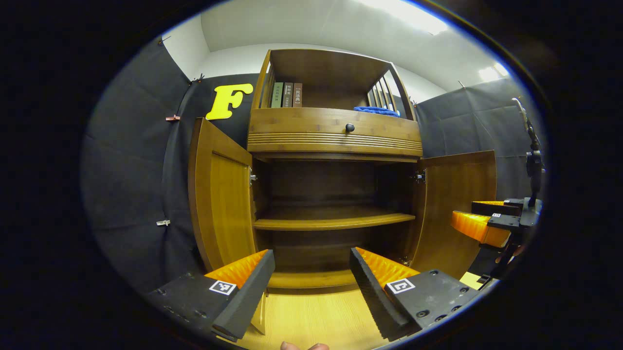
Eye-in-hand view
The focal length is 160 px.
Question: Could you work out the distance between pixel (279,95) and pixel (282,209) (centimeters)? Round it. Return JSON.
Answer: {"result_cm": 59}

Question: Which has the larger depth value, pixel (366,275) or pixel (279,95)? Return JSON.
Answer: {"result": "pixel (279,95)"}

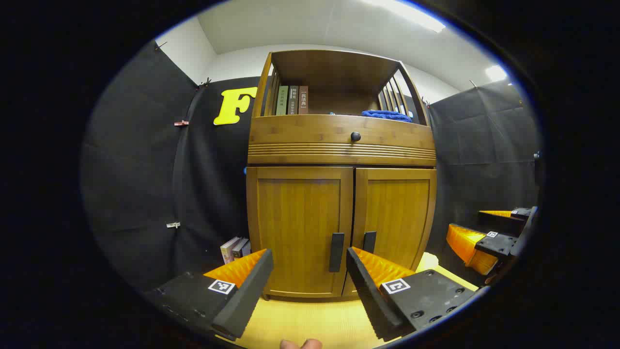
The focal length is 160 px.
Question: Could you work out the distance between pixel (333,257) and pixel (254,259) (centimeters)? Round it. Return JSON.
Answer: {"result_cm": 30}

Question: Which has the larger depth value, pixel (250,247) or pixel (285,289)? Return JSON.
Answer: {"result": "pixel (250,247)"}

